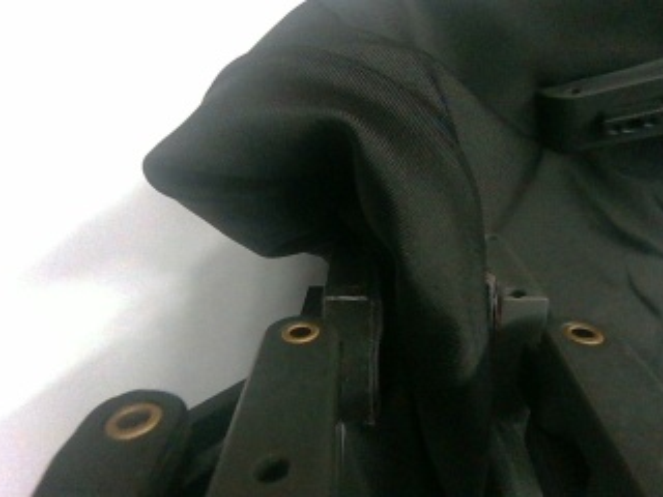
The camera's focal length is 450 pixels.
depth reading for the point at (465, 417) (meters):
0.073
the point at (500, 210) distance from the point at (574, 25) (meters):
0.061
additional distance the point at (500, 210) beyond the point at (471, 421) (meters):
0.081
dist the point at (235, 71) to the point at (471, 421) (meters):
0.076
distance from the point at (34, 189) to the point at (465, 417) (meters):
0.135
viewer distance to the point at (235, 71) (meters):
0.087
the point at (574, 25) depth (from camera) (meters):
0.126
